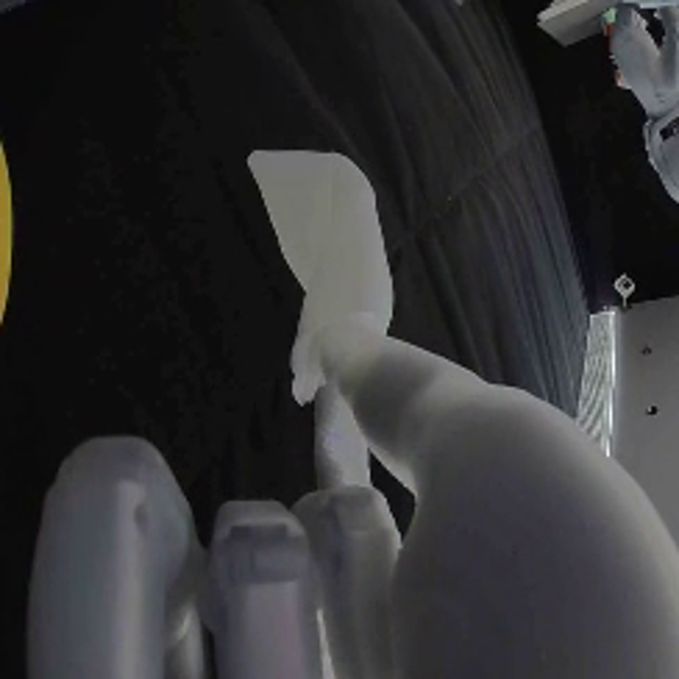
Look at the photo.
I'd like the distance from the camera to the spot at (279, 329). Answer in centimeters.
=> About 64 centimeters.
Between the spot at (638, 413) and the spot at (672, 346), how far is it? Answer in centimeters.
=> Approximately 53 centimeters.
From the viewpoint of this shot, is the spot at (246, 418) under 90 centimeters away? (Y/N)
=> Y
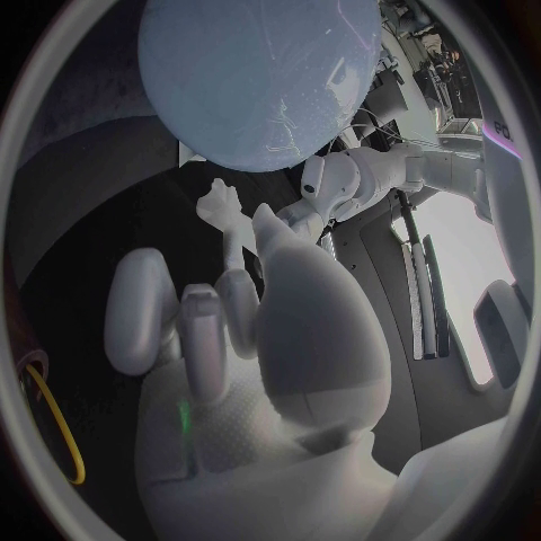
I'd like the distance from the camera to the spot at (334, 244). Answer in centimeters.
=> About 253 centimeters.
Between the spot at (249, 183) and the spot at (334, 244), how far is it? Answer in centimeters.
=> Approximately 185 centimeters.
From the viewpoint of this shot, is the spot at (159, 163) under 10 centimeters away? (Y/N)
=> N
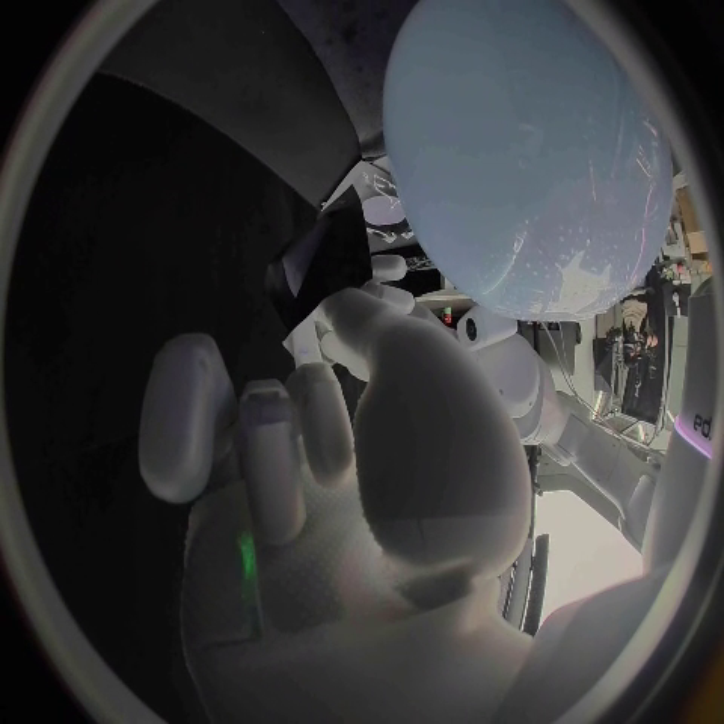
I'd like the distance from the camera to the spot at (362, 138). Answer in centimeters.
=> About 19 centimeters.
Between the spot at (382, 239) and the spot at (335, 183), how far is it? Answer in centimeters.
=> Approximately 22 centimeters.
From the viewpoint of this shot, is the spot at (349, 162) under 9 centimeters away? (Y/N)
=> N
